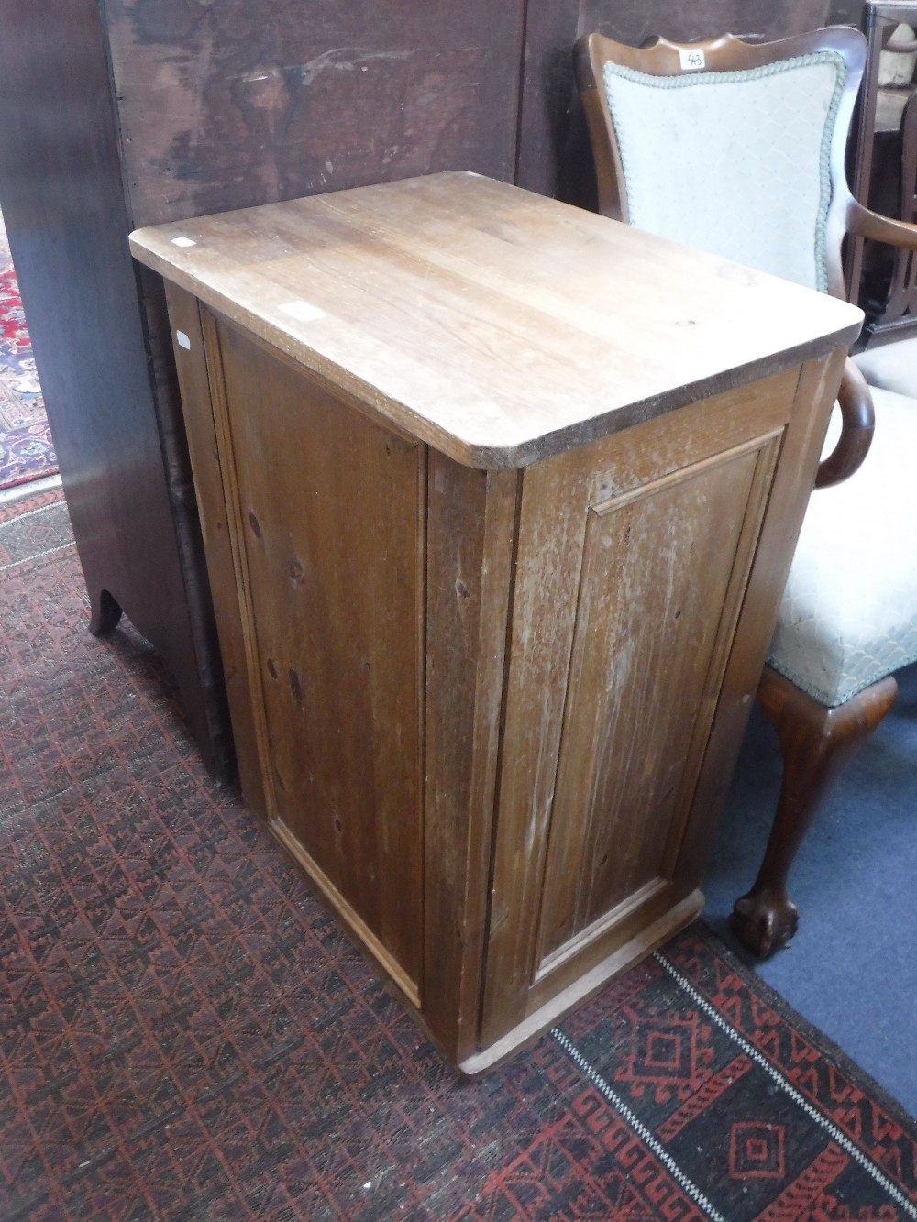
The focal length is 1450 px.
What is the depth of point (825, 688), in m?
1.626
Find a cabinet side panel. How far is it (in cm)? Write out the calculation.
Pixel: (556, 657)
Endpoints: (497, 1039), (688, 408)
Size in the image = √((688 − 497)² + (1039 − 408)²) = 659 px
True size ≈ 63.2 cm
Depth = focal length × true size ÷ size in the image = 1450 × 63.2 ÷ 659 = 139.1 cm
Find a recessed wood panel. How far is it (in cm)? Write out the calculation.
Pixel: (337, 634)
Endpoints: (293, 370), (416, 982)
Size in the image = √((416 − 293)² + (982 − 370)²) = 624 px
True size ≈ 66.3 cm
Depth = focal length × true size ÷ size in the image = 1450 × 66.3 ÷ 624 = 154.1 cm
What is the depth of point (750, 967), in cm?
183.8
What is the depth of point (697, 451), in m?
1.341
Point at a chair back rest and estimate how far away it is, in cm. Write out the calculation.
Pixel: (730, 146)
Endpoints: (579, 77), (847, 194)
Size in the image = √((847 − 579)² + (194 − 77)²) = 292 px
True size ≈ 40.4 cm
Depth = focal length × true size ÷ size in the image = 1450 × 40.4 ÷ 292 = 200.6 cm
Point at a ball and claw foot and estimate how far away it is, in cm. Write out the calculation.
Pixel: (765, 921)
Endpoints: (729, 920), (799, 924)
Size in the image = √((799 − 729)² + (924 − 920)²) = 70 px
True size ≈ 8.8 cm
Depth = focal length × true size ÷ size in the image = 1450 × 8.8 ÷ 70 = 182.3 cm
